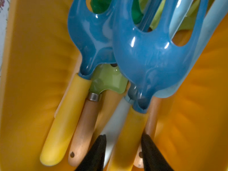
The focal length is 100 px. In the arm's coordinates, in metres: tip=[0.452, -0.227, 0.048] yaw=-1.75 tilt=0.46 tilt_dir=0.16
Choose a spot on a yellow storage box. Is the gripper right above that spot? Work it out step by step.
Yellow storage box: pixel (27, 66)
Spot straight below the gripper: (121, 139)
Gap right in the image ≈ -0.078 m
Gap up in the image ≈ 0.066 m
Image right, in the arm's axes = (cos(yaw), sin(yaw)) = (cos(-1.75), sin(-1.75)) = (-0.178, -0.984)
Image up, in the arm's axes = (-sin(yaw), cos(yaw)) = (0.984, -0.178)
Move = gap right * image right + gap up * image up = -0.078 * (-0.178, -0.984) + 0.066 * (0.984, -0.178) = (0.079, 0.065) m
Target = tip + move = (0.452, -0.227) + (0.079, 0.065) = (0.531, -0.162) m
Distance to move = sqrt(0.079^2 + 0.065^2) = 0.102 m
Lined up (within 0.02 m)? 0.102 >= 0.02, so no
